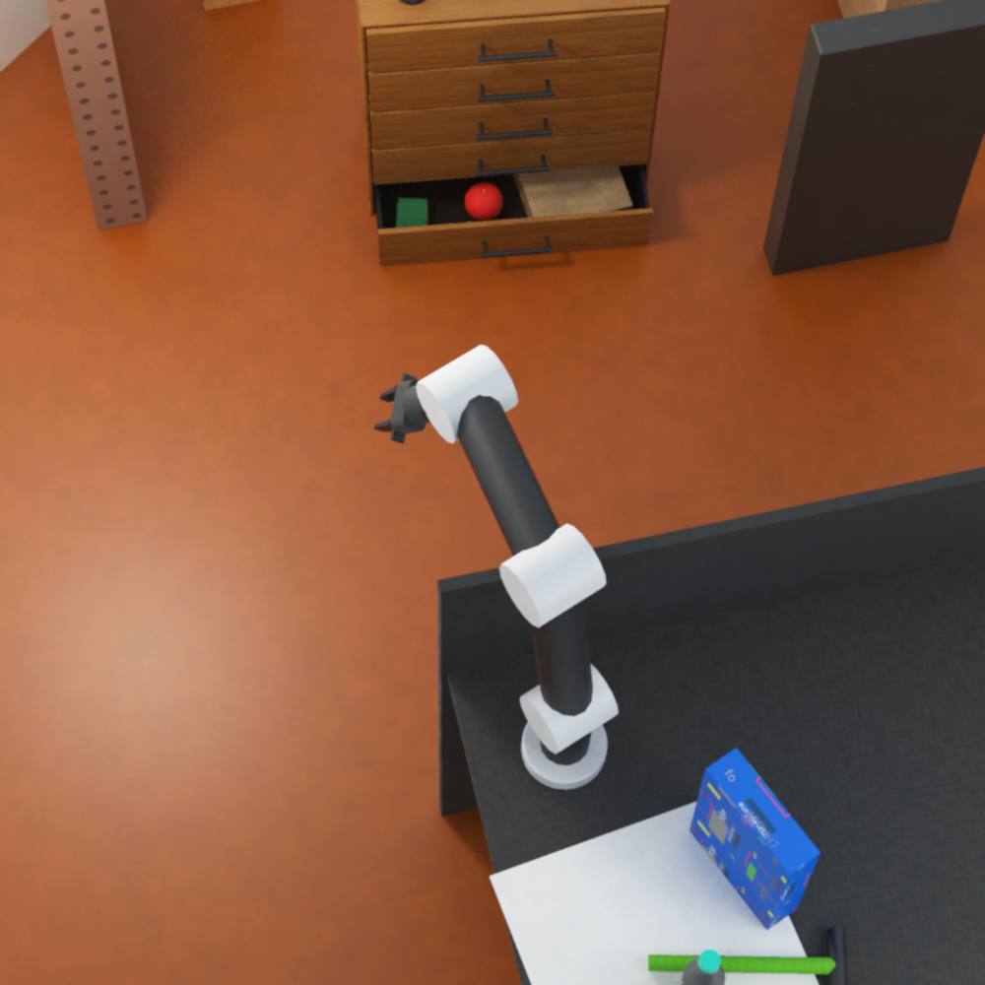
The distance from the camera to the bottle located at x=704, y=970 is 369 centimeters.
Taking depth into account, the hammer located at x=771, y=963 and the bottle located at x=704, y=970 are 24 centimeters apart.
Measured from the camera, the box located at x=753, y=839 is 375 centimeters away.
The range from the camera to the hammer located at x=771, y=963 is 390 centimeters.
